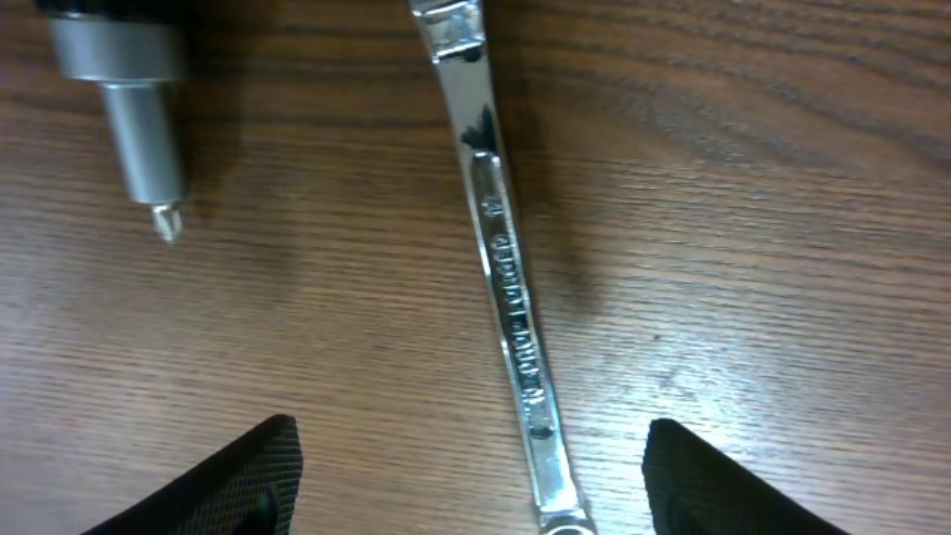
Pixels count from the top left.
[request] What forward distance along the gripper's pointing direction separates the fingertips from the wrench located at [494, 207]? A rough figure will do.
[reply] 3 centimetres
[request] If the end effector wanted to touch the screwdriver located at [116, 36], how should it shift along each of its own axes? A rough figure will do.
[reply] left: 7 centimetres / up: 7 centimetres / forward: 2 centimetres
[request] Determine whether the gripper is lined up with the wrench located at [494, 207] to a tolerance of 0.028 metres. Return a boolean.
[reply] false
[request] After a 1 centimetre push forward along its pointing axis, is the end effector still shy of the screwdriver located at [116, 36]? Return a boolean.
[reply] true
